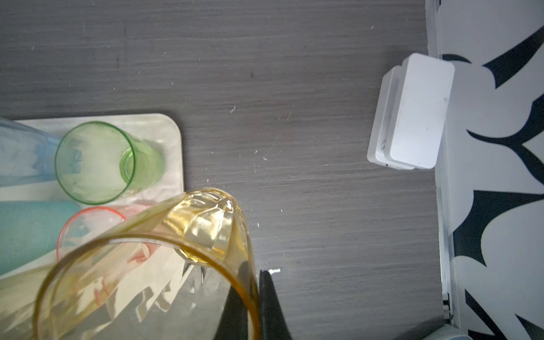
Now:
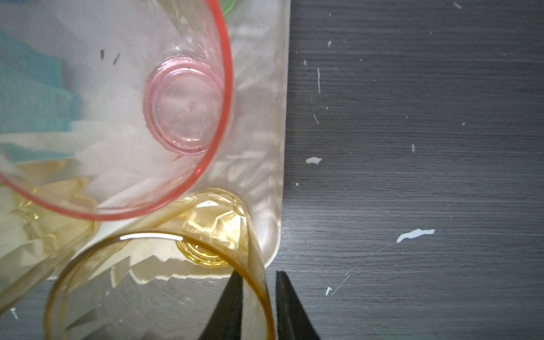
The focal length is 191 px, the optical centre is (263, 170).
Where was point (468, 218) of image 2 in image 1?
[300, 260]
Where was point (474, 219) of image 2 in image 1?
[303, 261]
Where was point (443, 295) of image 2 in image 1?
[298, 310]
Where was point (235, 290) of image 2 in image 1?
on the gripper
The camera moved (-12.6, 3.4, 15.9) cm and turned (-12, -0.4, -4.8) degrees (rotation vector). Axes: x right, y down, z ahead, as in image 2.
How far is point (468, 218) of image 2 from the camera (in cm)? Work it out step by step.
Match in image 1: (300, 260)
Lens distortion: small, but non-square pixels can throw off triangulation
Depth by eye ≈ 16.5 cm
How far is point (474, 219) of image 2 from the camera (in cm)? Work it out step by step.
Match in image 1: (303, 261)
Lens distortion: small, but non-square pixels can throw off triangulation
Depth by eye ≈ 16.5 cm
